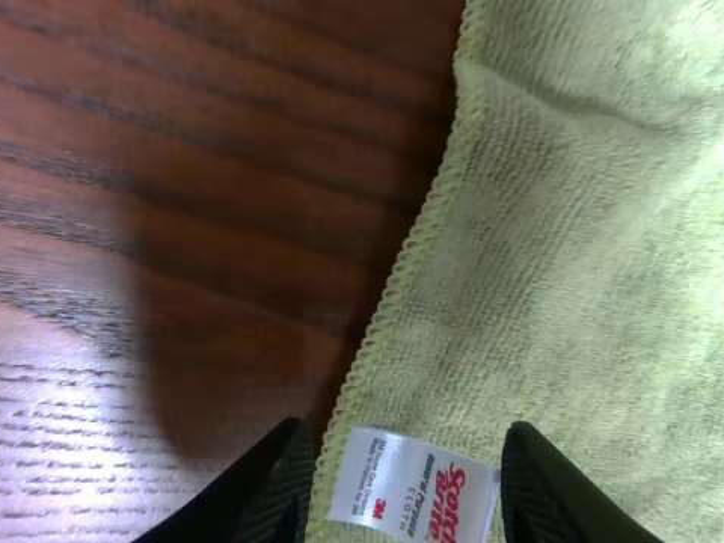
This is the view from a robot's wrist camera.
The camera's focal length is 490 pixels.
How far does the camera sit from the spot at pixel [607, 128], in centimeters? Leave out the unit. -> 11.3
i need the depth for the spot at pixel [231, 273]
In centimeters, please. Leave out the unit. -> 10.5
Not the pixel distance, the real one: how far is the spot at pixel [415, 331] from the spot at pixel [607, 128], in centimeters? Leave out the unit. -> 6.7
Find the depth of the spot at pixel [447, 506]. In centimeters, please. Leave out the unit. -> 11.4
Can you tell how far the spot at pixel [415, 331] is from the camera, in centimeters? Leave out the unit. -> 11.2
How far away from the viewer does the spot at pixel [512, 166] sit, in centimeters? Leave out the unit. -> 10.8
